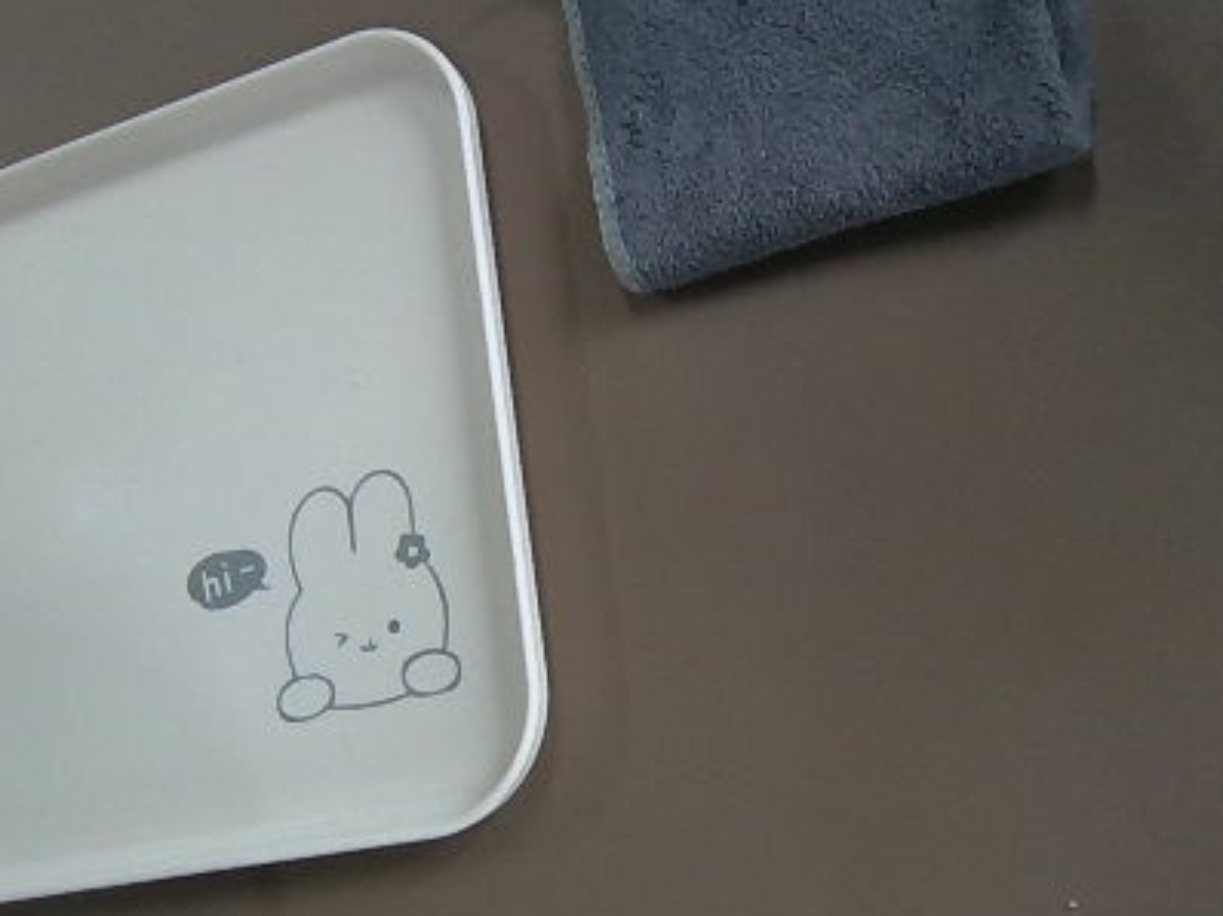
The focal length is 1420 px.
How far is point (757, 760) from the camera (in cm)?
34.2
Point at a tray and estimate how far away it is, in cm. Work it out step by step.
Location: (167, 594)
Edge pixels: (87, 139), (181, 871)
Apparent size = √((181 - 87)² + (871 - 139)²) = 738 px
Actual size ≈ 22.3 cm
Distance = focal length · actual size / apparent size = 1420 · 22.3 / 738 = 42.9 cm
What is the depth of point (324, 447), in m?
0.40
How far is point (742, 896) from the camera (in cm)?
33.9
